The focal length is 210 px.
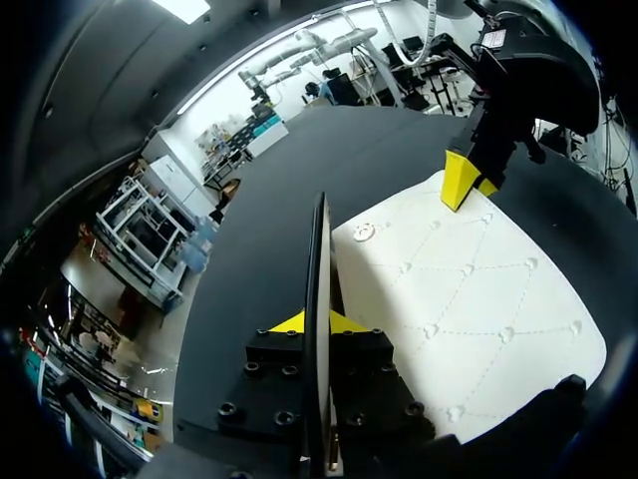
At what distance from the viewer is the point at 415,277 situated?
121mm

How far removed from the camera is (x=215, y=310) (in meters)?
0.330

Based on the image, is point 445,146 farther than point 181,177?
No

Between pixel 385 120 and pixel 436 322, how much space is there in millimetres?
571

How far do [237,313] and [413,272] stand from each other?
262mm

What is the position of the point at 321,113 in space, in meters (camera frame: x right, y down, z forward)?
(0.018, -0.849, 1.268)

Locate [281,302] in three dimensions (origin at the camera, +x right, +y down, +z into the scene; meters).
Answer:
(-0.047, 0.082, 0.255)

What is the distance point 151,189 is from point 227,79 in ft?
11.034

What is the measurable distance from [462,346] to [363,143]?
1.573ft

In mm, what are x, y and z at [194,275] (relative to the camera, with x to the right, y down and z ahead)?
(-2007, 620, 2962)

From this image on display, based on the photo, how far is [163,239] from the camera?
3.052 m

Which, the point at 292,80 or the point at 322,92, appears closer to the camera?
the point at 322,92

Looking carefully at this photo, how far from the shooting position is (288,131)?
4.759ft

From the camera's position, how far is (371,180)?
329 mm

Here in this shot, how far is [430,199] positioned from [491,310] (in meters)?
0.105

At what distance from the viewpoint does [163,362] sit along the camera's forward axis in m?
1.852

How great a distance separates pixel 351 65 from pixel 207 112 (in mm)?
3855

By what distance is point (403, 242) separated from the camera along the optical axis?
0.484ft

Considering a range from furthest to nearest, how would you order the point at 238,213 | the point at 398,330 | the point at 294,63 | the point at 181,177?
the point at 181,177 > the point at 294,63 > the point at 238,213 > the point at 398,330

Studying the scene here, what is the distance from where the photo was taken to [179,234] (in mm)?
3481

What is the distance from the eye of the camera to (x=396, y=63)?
1.736 m

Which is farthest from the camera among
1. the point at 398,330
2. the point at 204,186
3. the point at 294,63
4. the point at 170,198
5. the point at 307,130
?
the point at 204,186

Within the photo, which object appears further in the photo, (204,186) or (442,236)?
(204,186)
